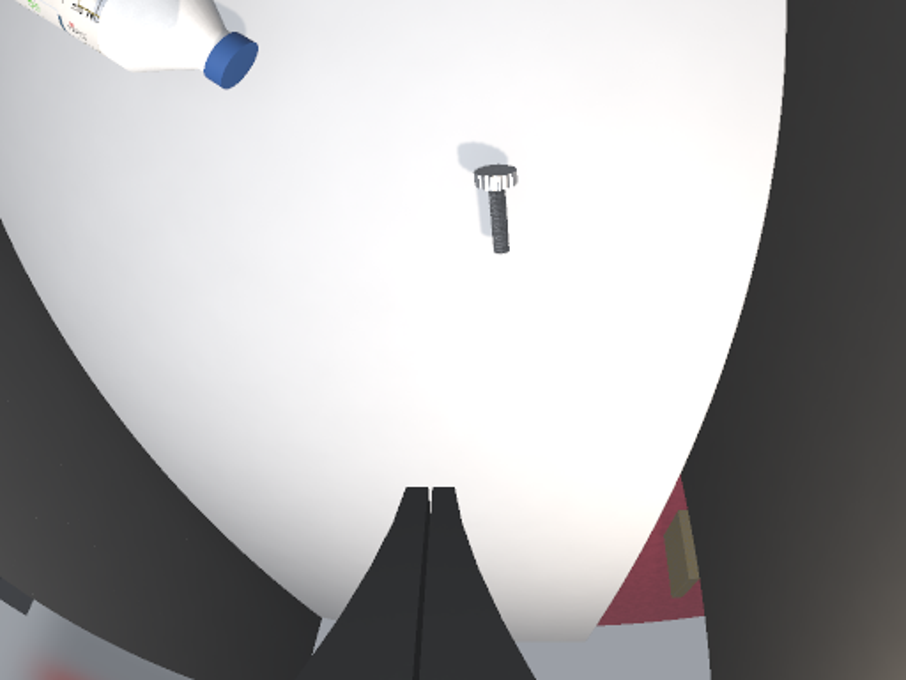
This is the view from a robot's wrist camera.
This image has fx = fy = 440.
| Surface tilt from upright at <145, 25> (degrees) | 61 |
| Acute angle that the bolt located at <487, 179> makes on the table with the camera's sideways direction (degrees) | 83 |
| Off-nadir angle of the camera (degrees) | 40 |
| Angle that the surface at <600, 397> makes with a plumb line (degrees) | 90 |
